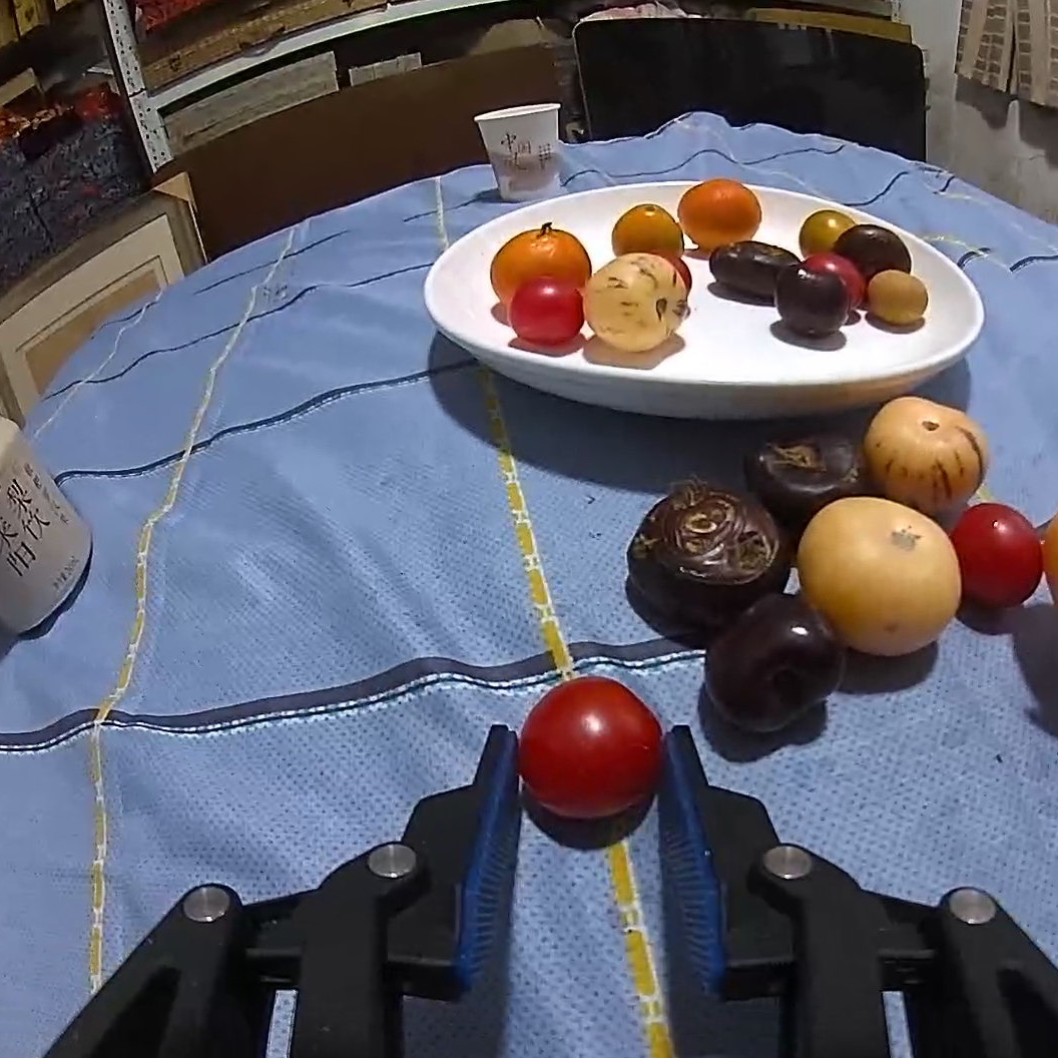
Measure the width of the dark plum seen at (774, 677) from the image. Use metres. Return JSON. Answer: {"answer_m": 0.031}
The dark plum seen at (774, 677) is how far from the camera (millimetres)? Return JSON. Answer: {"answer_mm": 129}
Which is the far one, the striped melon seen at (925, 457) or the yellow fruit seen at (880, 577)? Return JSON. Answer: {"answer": "striped melon"}
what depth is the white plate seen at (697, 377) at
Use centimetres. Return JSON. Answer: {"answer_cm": 16.9}
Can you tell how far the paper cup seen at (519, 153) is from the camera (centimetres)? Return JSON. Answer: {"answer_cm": 41.4}
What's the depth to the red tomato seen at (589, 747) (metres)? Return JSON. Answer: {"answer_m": 0.117}
